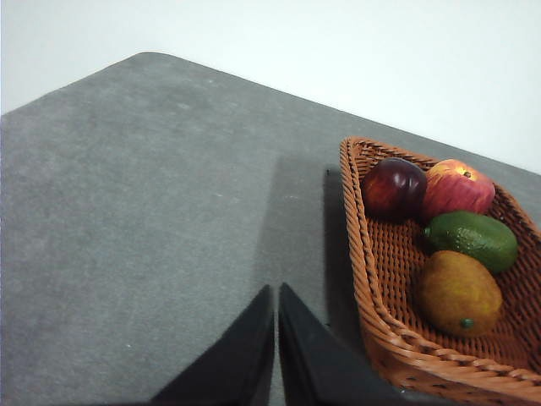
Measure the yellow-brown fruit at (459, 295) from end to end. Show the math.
True span ≈ 6.1 cm
Edges: (442, 330), (477, 260)
Span in the image = √((477 − 442)² + (330 − 260)²) = 78 px
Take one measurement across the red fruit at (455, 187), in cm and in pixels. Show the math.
True span ≈ 6.7 cm
Edges: (425, 191), (493, 183)
Span in the image = √((493 − 425)² + (191 − 183)²) = 68 px
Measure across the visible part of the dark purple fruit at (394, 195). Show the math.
True span ≈ 6.3 cm
Edges: (394, 157), (394, 221)
Span in the image = 221 − 157 = 64 px
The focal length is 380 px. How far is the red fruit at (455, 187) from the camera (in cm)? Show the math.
Distance from the camera = focal length × true span ÷ span in the image = 380 × 6.7 ÷ 68 = 37.4 cm
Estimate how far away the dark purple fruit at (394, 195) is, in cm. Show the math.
Distance from the camera = focal length × true span ÷ span in the image = 380 × 6.3 ÷ 64 = 37.4 cm
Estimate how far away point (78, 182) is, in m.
0.329
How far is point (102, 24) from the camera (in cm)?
67.8
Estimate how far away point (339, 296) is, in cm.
30.4
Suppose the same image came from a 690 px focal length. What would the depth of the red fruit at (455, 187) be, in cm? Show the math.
Distance from the camera = focal length × true span ÷ span in the image = 690 × 6.7 ÷ 68 = 68.0 cm
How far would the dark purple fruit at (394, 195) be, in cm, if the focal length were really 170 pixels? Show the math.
Distance from the camera = focal length × true span ÷ span in the image = 170 × 6.3 ÷ 64 = 16.7 cm
